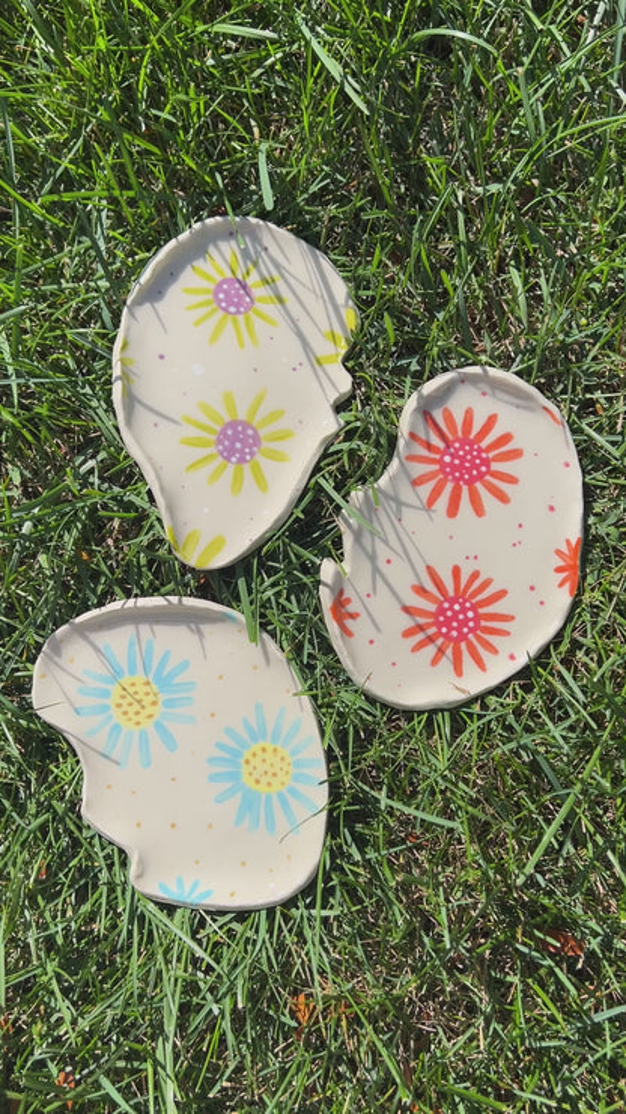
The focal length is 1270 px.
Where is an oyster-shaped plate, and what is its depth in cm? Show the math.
Location: (230, 380)
Endpoints: (206, 566), (252, 220)
Span in the image = sqrt((252 - 206)^2 + (566 - 220)^2) = 349 px
Real span: about 13.2 cm
Depth = focal length * real span / span in the image = 1270 * 13.2 / 349 = 48.0 cm
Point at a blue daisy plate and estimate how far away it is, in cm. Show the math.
Location: (190, 748)
Endpoints: (97, 610), (289, 896)
Span in the image = sqrt((289 - 97)^2 + (896 - 610)^2) = 344 px
Real span: about 13.3 cm
Depth = focal length * real span / span in the image = 1270 * 13.3 / 344 = 49.1 cm
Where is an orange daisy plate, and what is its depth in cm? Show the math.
Location: (459, 544)
Endpoints: (396, 703), (519, 381)
Span in the image = sqrt((519 - 396)^2 + (703 - 381)^2) = 345 px
Real span: about 13.2 cm
Depth = focal length * real span / span in the image = 1270 * 13.2 / 345 = 48.6 cm
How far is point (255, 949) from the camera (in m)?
0.49
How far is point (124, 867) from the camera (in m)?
0.50
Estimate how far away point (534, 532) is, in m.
0.49
